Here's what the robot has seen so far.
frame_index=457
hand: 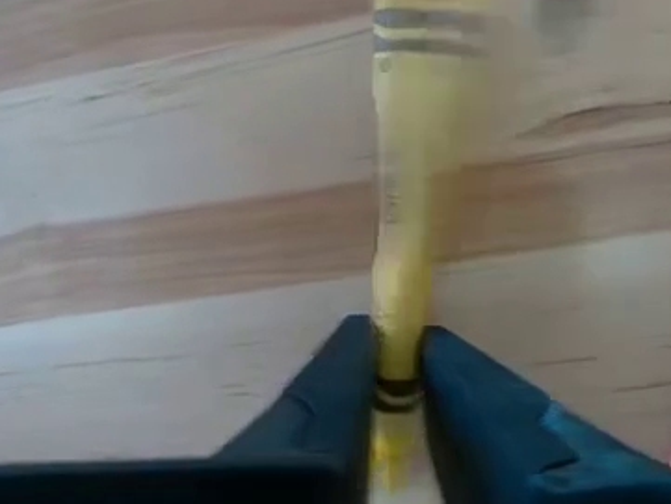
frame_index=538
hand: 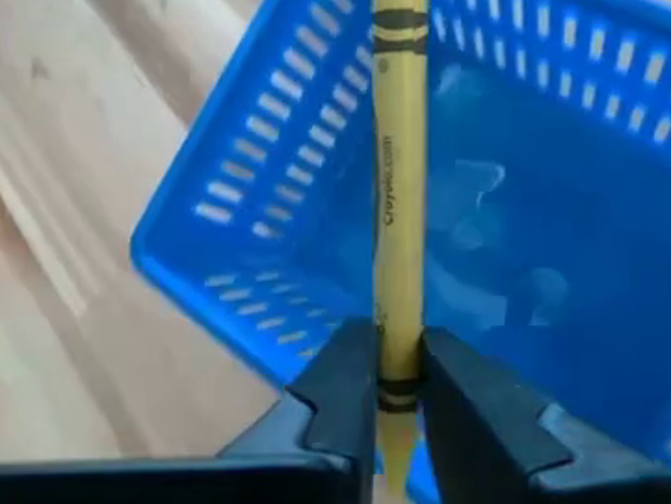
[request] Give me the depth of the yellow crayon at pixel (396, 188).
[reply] 0.096 metres
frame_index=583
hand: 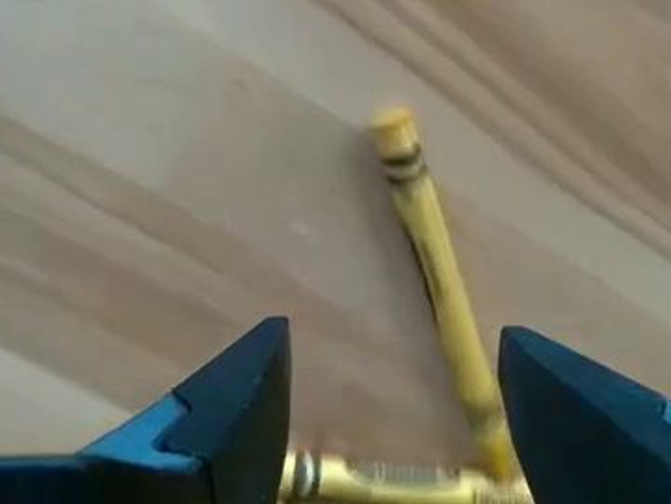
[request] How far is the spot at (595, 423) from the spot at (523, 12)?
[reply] 0.080 metres
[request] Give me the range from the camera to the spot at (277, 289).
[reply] 0.136 metres
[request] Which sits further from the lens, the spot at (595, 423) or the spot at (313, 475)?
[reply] The spot at (313, 475)
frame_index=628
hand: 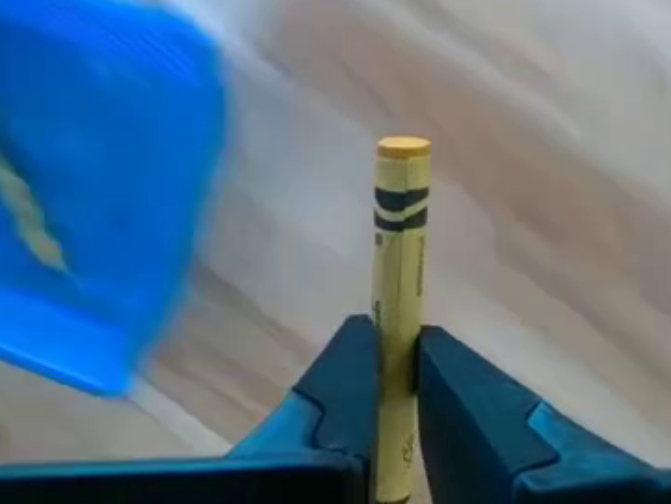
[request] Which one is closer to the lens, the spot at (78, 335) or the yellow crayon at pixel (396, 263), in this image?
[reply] The yellow crayon at pixel (396, 263)
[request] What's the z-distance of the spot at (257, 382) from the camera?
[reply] 0.234 metres
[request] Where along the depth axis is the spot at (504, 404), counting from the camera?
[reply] 0.073 metres
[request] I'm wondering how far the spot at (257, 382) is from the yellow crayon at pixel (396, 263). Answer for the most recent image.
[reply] 0.152 metres
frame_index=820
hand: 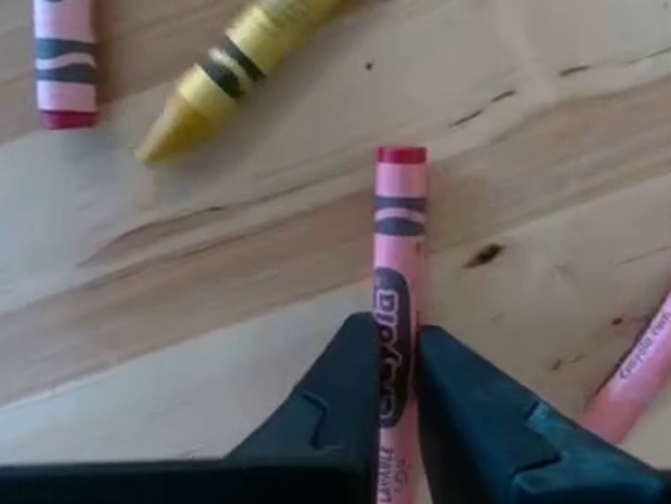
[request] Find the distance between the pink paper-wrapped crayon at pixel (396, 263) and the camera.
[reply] 0.101 metres
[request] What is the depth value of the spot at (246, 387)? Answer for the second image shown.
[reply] 0.212 metres
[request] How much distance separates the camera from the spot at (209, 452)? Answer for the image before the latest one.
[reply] 0.241 metres
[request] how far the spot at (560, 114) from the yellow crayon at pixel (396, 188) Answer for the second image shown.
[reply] 0.102 metres
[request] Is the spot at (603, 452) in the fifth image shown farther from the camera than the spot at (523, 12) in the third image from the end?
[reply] No
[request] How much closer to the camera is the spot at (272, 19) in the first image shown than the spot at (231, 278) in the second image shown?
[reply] 0.080 metres
